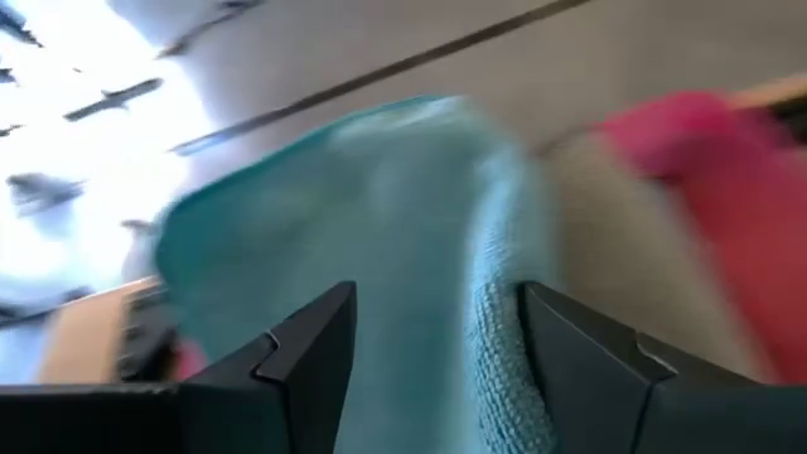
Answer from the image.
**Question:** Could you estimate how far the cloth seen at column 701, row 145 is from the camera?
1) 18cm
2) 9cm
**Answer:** 1

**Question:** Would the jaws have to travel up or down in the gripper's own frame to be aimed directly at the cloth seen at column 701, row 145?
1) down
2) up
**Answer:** 2

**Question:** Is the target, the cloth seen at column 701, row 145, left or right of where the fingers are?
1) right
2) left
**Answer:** 1

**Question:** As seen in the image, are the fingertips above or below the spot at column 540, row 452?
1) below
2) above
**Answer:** 2

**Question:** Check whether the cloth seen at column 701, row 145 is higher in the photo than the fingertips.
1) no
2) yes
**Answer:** 2

